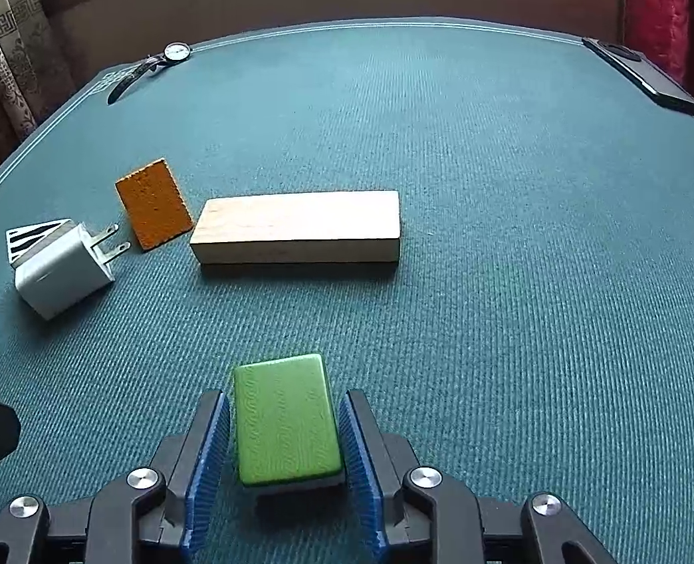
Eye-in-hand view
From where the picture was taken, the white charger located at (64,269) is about 0.15 meters away.
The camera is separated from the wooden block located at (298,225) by 0.17 meters.
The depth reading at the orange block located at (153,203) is 0.19 meters.
